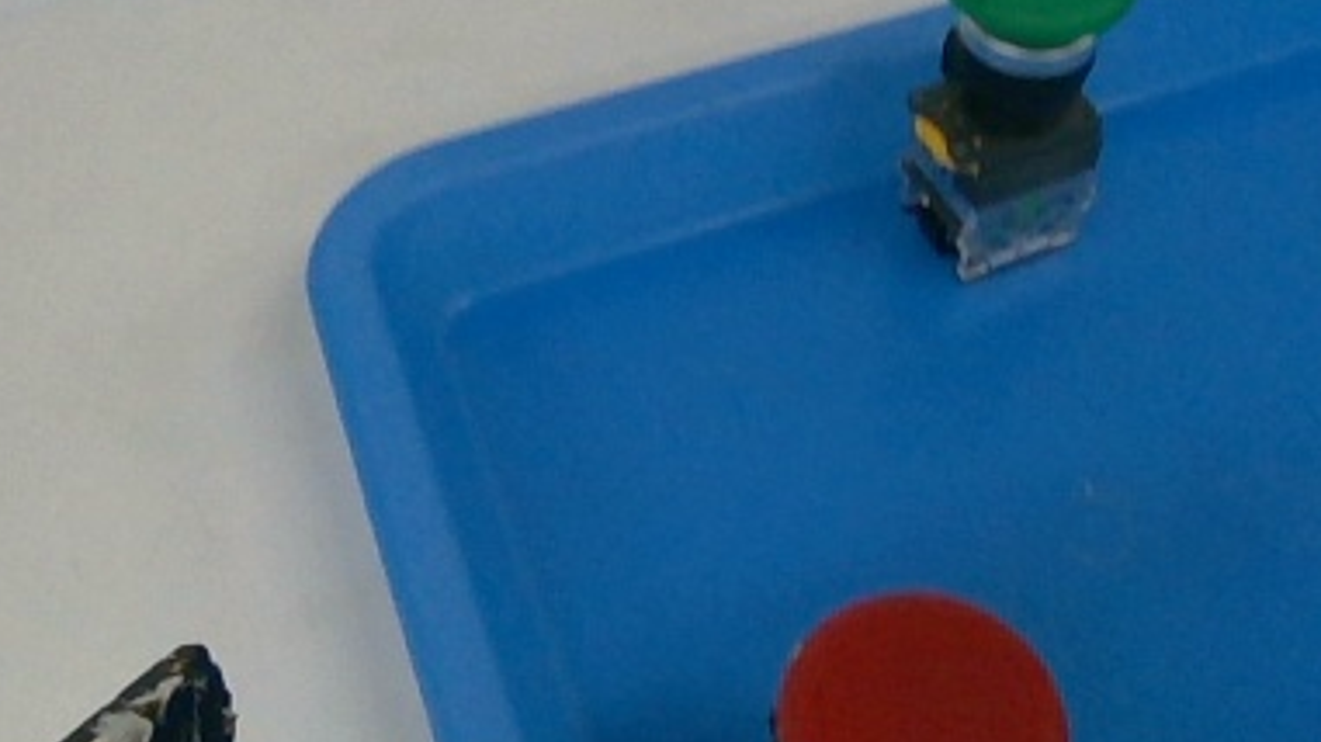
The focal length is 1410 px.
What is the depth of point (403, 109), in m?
0.373
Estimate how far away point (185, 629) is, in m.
0.278
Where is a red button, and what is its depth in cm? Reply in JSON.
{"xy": [917, 719], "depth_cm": 18.4}
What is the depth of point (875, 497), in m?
0.294
